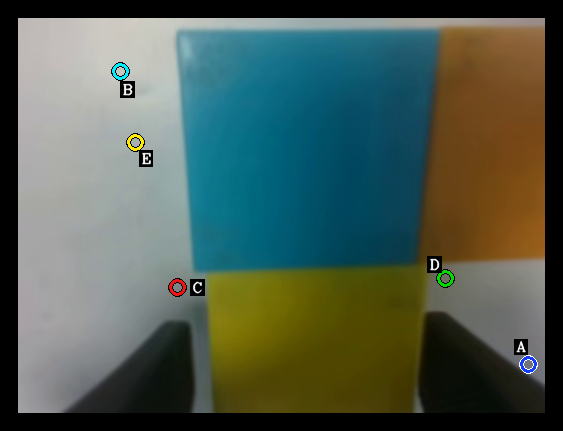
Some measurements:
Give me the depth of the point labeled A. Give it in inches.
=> ~3.6 in
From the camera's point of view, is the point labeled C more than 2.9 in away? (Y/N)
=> Y
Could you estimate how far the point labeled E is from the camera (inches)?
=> ~5.3 in
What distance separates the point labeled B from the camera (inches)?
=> ~5.1 in
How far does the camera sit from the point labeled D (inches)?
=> ~5.9 in
